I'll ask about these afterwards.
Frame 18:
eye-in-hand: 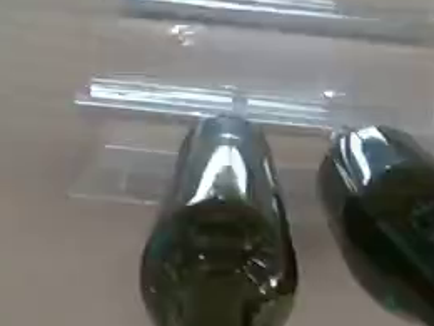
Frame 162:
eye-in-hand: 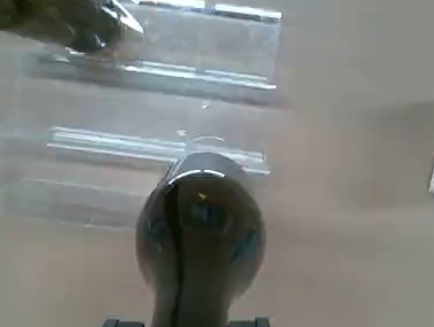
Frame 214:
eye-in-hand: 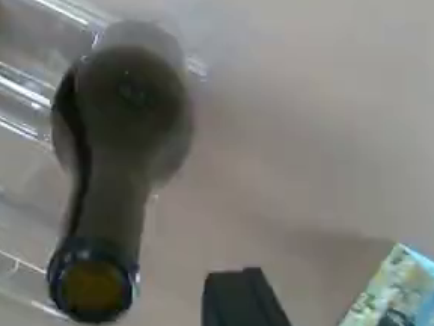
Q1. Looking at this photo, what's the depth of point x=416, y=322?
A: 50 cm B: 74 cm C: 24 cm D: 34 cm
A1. A

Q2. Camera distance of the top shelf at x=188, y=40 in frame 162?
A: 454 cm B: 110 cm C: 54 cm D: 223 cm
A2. C

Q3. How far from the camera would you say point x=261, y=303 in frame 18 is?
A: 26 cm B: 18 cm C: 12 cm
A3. A

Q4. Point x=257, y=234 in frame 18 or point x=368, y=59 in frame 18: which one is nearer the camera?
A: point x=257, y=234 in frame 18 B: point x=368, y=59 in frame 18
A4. A

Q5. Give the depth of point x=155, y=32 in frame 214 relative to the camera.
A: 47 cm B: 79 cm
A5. A

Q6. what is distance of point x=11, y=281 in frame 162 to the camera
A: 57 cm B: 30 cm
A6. A

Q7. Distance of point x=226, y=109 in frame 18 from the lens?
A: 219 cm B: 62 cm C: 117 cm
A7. B

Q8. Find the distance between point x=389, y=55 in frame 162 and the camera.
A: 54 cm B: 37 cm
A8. A

